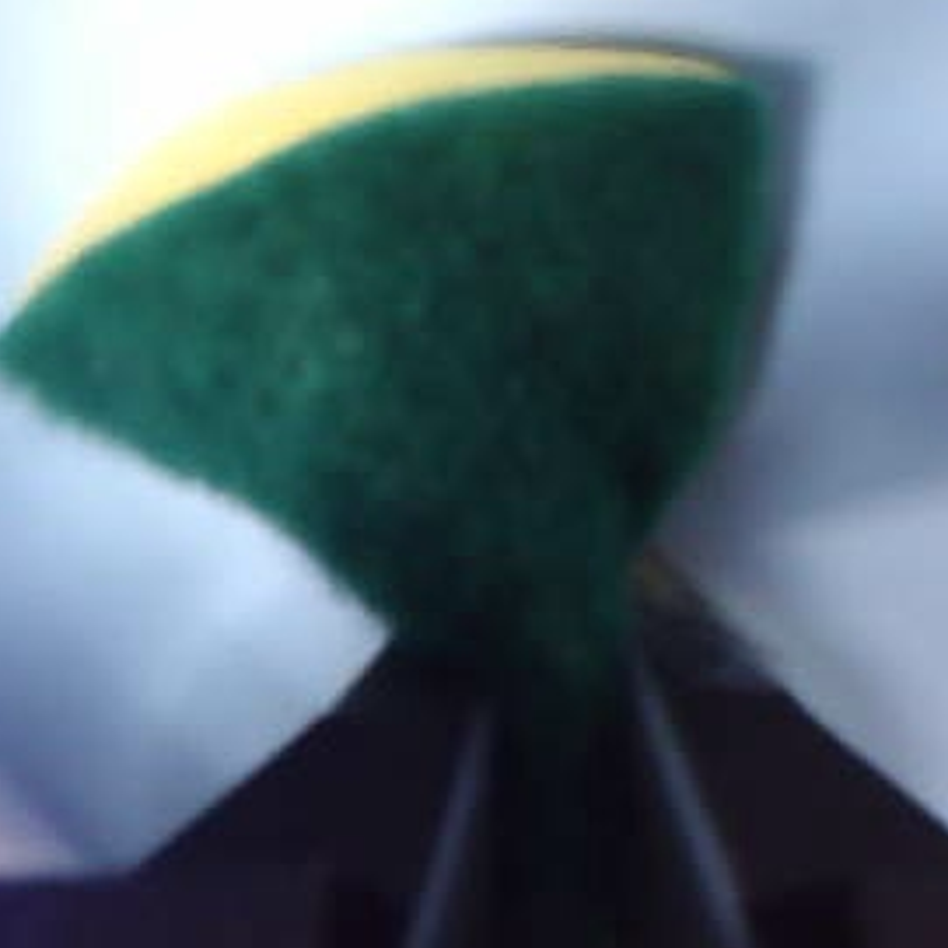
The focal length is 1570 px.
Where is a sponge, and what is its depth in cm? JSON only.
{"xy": [418, 302], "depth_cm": 12.8}
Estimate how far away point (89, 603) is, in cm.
18.5
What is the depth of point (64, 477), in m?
0.180
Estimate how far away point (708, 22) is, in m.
0.151
